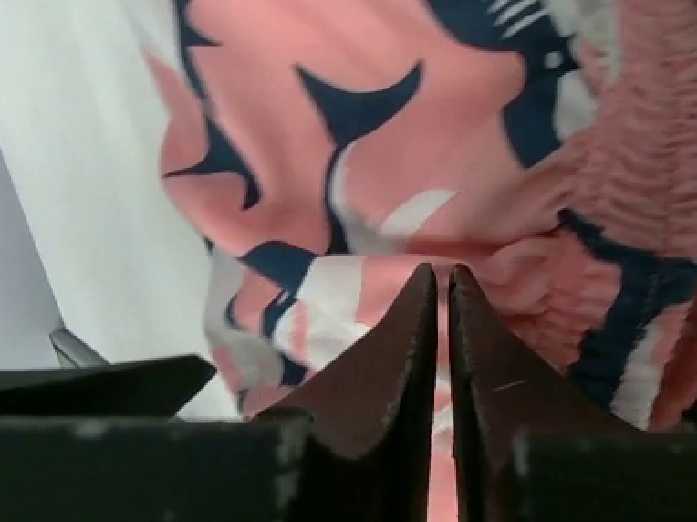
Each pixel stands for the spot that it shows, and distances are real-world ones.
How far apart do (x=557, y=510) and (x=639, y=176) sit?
10.1 cm

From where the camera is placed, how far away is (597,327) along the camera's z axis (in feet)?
0.434

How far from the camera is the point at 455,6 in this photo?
137 mm

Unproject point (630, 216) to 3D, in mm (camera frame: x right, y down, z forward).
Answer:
(51, -9, 125)

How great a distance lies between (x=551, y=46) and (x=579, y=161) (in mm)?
22

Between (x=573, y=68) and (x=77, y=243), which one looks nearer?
(x=573, y=68)

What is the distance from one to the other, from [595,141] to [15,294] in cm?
65.6

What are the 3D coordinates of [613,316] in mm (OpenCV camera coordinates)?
(50, 10, 131)

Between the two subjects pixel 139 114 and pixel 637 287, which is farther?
pixel 139 114

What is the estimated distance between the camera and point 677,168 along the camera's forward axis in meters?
0.118

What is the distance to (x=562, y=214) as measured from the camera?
0.441 feet

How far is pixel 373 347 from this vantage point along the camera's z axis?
4.16 inches

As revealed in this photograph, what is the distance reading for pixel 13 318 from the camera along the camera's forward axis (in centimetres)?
68.5

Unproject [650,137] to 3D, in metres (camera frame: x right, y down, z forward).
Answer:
(0.051, -0.022, 0.117)

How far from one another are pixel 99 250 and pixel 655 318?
1.352 ft

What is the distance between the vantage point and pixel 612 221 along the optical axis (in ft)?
0.419

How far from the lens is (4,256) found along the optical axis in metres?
0.668

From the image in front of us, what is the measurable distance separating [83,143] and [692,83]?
1.275ft

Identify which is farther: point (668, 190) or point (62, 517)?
point (668, 190)

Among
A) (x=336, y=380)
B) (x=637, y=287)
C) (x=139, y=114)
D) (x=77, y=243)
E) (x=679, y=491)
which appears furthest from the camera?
(x=77, y=243)

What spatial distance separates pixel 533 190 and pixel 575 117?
0.017 m

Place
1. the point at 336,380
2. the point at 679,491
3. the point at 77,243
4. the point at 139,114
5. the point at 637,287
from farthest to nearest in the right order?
the point at 77,243
the point at 139,114
the point at 637,287
the point at 336,380
the point at 679,491

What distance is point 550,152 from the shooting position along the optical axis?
0.435 ft
